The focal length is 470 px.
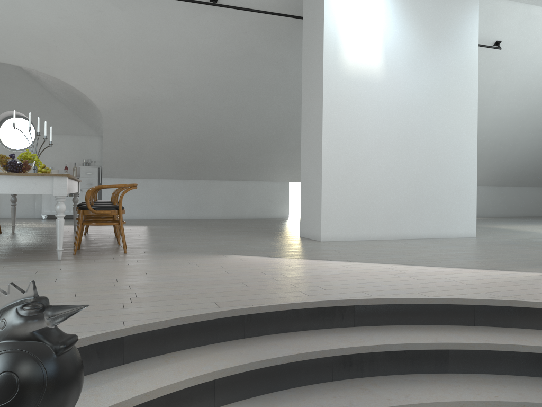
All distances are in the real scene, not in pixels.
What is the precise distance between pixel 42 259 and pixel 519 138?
11.7 metres

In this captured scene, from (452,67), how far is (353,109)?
1.86m

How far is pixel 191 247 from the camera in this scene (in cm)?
549

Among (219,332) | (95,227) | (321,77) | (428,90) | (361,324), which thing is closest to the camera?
(219,332)

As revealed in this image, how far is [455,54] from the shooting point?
7103 mm

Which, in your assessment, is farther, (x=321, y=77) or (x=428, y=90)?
(x=428, y=90)

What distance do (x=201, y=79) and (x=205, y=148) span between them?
1.91 m

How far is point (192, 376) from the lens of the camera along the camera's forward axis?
2.11 metres

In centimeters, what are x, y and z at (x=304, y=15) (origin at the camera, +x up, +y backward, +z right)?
(258, -695, 49)

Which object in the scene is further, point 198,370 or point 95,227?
point 95,227

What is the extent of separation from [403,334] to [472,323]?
1.76 ft

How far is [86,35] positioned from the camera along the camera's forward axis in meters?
7.34

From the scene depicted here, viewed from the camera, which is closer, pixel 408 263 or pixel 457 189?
pixel 408 263

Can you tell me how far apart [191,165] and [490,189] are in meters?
8.98

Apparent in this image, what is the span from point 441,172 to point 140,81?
17.3 ft

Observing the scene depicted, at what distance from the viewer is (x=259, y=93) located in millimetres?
9053

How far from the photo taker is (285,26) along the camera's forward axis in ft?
26.0

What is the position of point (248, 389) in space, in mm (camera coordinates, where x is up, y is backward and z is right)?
(-976, -2288, -110)

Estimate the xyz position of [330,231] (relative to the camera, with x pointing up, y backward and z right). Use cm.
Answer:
(-58, -637, 80)

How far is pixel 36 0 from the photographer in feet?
22.1

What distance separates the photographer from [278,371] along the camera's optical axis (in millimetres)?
2375

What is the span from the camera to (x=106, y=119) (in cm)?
882

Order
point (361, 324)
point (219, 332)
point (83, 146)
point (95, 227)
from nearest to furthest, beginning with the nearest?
point (219, 332)
point (361, 324)
point (95, 227)
point (83, 146)
